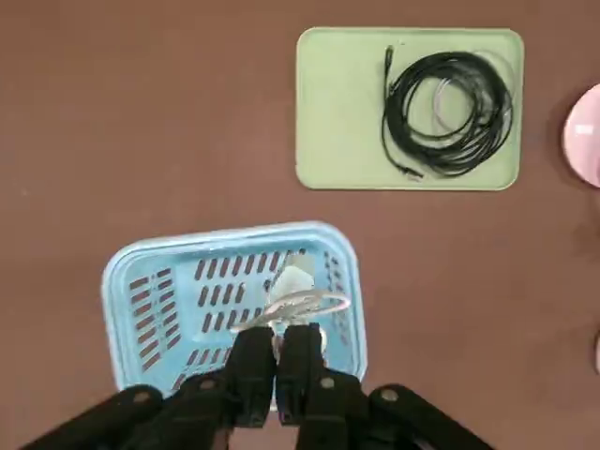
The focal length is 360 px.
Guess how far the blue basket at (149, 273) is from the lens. Depth: 53.5 centimetres.
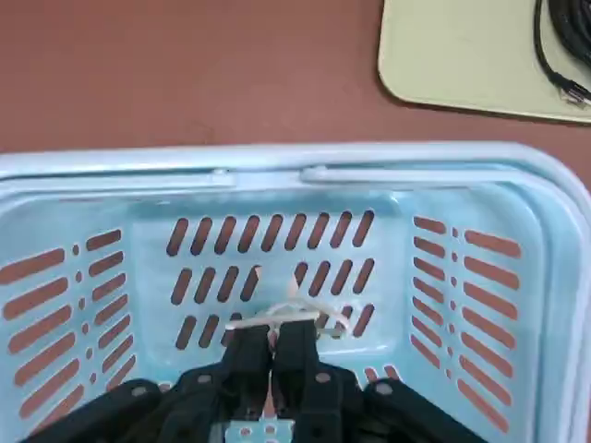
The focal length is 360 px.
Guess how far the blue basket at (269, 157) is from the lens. Depth: 15.5 centimetres.
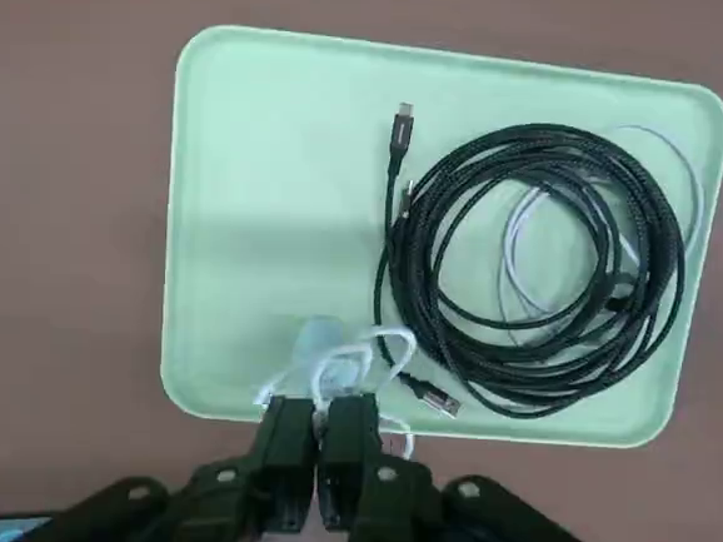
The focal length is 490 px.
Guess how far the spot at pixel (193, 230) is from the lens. Depth: 33.1 centimetres.
